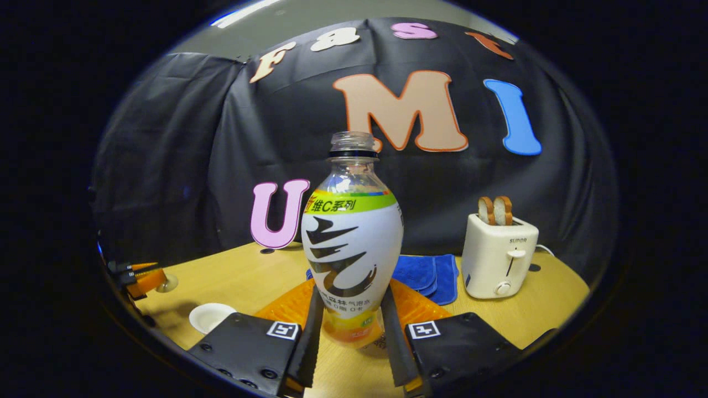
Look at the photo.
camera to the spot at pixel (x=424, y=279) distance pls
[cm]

33.2 cm

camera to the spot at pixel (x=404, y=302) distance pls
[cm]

9.4 cm

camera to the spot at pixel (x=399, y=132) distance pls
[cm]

44.0 cm

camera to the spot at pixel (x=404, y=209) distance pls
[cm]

48.8 cm

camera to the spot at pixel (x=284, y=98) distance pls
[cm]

56.5 cm

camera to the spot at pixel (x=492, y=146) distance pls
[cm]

35.5 cm

